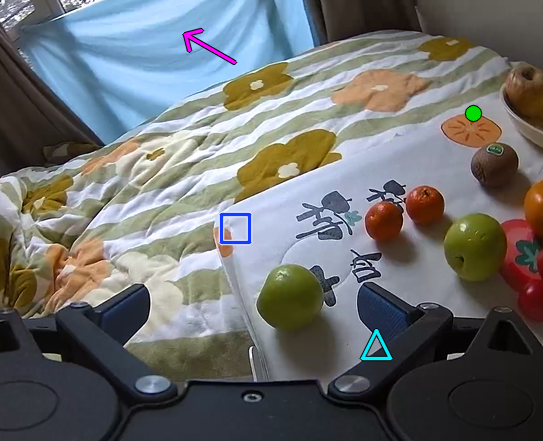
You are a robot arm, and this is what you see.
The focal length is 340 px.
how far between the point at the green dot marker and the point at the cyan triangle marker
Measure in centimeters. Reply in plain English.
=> About 36.0 centimeters apart.
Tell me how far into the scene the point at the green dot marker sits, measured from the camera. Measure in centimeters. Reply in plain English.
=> 40.4 centimeters or so.
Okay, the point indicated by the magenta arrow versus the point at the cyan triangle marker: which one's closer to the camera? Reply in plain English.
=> It looks like the point at the cyan triangle marker is nearer.
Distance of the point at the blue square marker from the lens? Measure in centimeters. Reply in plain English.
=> Roughly 38.6 centimeters.
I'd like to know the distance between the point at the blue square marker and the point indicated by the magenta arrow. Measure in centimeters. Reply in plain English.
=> 134.4 centimeters or so.
